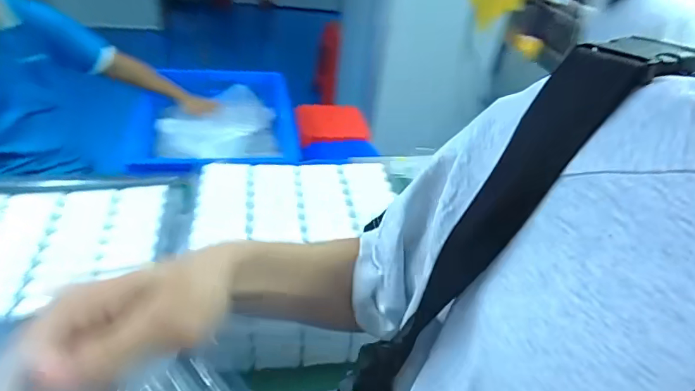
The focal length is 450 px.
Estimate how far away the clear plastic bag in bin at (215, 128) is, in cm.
159.9
